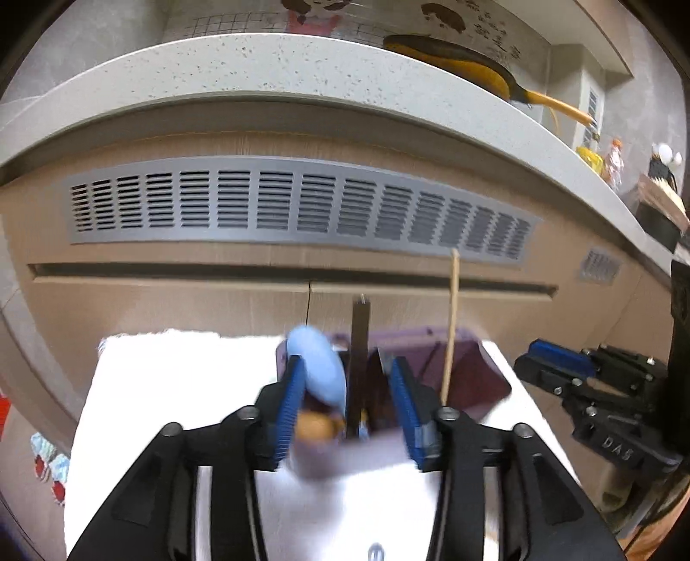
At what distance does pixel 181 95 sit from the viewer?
130 mm

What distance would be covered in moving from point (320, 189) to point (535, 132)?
0.240m

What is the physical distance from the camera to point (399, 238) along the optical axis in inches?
10.50

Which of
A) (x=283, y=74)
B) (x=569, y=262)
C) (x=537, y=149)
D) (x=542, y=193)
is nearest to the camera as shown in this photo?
(x=283, y=74)

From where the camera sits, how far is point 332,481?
7.82 inches

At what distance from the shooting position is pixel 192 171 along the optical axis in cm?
18.8

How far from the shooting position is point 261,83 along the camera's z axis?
0.465 feet

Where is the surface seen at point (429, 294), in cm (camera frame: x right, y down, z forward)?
(10.5, 0.3, 32.5)

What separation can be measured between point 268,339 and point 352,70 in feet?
0.970

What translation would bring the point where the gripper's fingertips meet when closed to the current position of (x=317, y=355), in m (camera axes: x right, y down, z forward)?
(-0.020, 0.011, 0.055)

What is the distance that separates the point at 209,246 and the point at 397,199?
188 millimetres

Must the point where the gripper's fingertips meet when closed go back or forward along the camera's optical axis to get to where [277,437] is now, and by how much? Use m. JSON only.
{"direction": "back", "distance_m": 0.065}

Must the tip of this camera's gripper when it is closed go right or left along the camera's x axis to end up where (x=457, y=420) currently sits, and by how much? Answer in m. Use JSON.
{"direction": "right", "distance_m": 0.035}

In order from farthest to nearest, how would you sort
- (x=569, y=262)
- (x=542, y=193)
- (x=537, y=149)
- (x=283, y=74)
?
(x=569, y=262)
(x=542, y=193)
(x=537, y=149)
(x=283, y=74)

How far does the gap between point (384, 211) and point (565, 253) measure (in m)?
0.346

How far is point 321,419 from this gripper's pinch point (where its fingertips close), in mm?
75

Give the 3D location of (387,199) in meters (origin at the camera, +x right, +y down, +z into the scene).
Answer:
(0.039, -0.088, 0.240)

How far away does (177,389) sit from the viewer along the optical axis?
0.775 feet

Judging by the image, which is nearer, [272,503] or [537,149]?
[272,503]

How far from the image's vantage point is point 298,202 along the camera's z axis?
0.226 metres

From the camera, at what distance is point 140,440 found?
173 mm

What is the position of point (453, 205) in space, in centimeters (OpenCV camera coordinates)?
(11.3, -9.2, 25.5)

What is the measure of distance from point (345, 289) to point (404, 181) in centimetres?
13.4

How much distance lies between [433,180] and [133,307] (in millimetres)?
373

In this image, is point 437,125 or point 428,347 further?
point 428,347

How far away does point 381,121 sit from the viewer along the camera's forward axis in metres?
0.198

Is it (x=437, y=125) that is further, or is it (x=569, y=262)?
(x=569, y=262)
